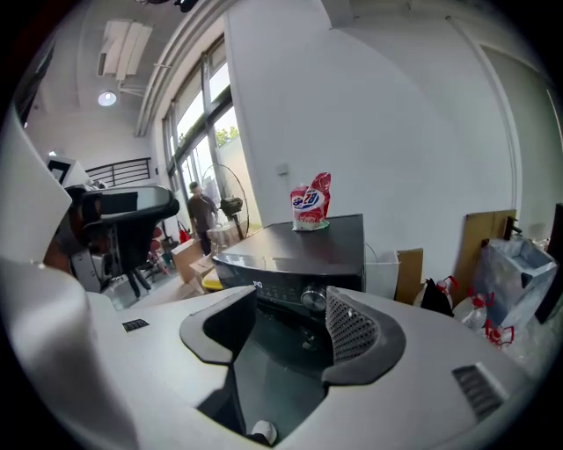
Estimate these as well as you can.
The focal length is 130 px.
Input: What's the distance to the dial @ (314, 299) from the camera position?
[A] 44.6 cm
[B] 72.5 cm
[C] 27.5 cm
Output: C
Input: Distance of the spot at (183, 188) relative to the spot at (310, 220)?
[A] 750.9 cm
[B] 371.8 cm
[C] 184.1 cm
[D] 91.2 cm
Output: B
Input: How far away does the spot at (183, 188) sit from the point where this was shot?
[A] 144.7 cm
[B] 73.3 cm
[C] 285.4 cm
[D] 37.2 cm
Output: C
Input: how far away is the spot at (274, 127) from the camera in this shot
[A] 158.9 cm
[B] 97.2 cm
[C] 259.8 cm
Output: B
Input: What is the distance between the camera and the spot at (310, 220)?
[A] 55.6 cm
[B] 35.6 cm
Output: A
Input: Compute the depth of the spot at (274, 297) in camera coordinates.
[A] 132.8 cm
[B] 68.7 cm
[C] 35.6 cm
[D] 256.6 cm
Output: C
